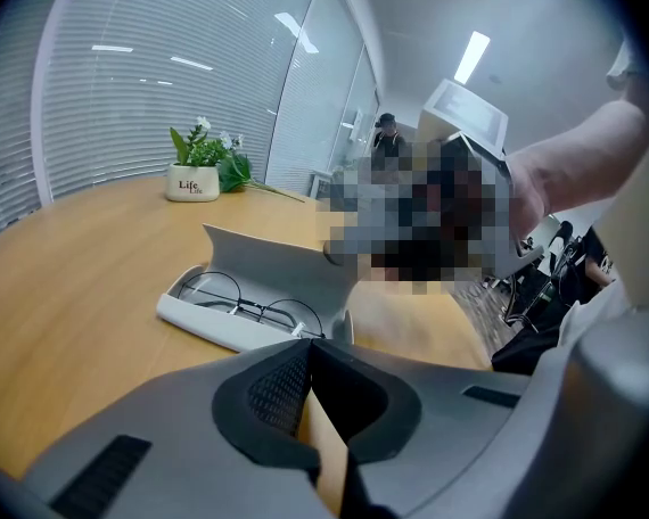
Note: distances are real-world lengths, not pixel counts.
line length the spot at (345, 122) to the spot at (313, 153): 0.885 meters
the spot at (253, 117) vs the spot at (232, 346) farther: the spot at (253, 117)
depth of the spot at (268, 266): 0.159 meters
